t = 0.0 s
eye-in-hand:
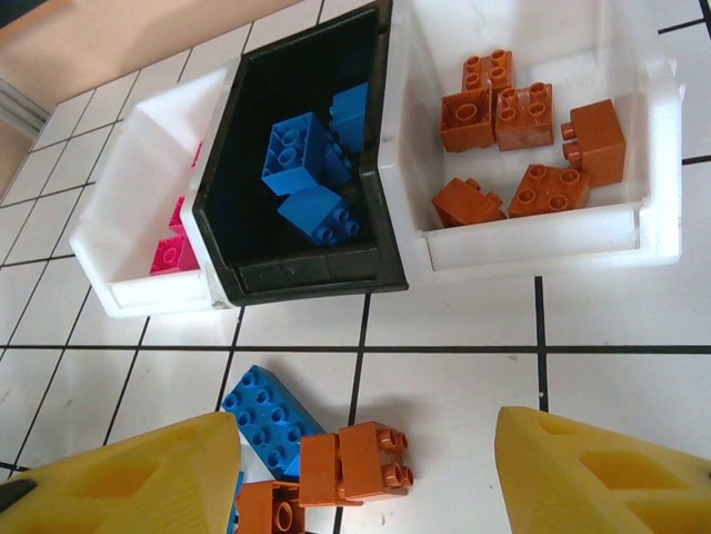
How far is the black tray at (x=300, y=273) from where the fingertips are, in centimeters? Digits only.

17.1

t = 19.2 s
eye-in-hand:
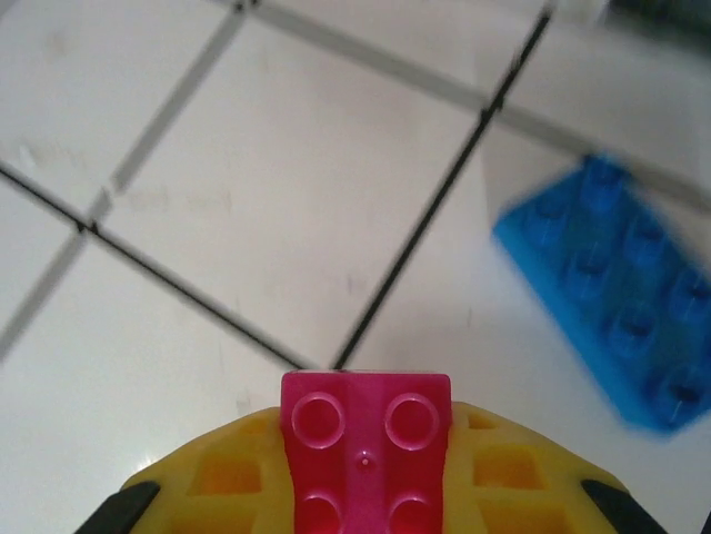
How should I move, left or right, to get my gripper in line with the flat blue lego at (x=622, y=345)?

right

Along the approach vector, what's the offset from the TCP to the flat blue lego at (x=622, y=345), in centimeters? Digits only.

1.4

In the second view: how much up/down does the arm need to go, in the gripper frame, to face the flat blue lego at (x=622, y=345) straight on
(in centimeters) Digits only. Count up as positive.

1.2

